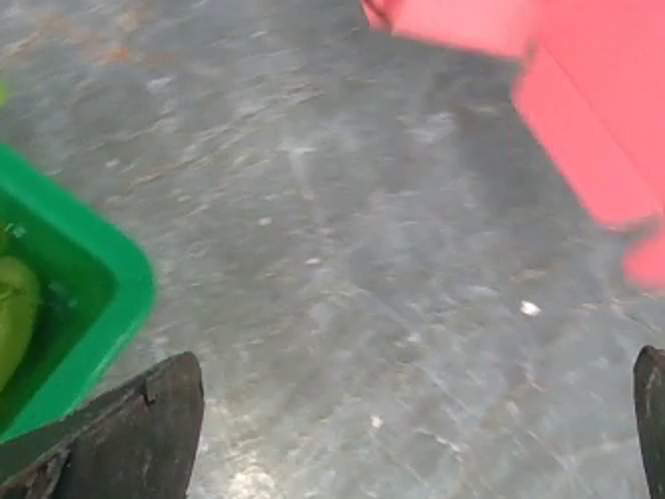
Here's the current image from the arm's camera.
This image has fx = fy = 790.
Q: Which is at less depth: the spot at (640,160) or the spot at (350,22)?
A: spot at (640,160)
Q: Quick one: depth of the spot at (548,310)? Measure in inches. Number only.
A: 14.9
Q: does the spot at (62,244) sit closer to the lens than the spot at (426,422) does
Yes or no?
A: yes
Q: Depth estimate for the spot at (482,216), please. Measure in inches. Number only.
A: 14.7
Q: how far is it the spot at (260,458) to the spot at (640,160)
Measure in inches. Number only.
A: 7.2
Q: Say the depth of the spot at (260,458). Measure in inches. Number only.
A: 12.2
